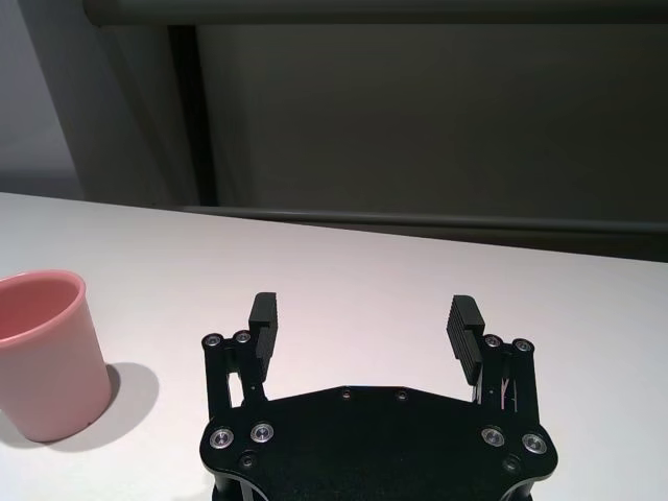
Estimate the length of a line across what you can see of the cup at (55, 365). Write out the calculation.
Real size ≈ 9.9 cm
Edge pixels: (55, 270), (55, 439)
Apparent size = 439 − 270 = 169 px
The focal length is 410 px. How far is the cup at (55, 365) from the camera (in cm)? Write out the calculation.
Depth = focal length × real size ÷ apparent size = 410 × 9.9 ÷ 169 = 24.0 cm
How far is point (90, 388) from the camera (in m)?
0.24
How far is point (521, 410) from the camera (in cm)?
12.3
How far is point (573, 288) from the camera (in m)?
0.37
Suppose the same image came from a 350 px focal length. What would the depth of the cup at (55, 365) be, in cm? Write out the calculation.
Depth = focal length × real size ÷ apparent size = 350 × 9.9 ÷ 169 = 20.5 cm
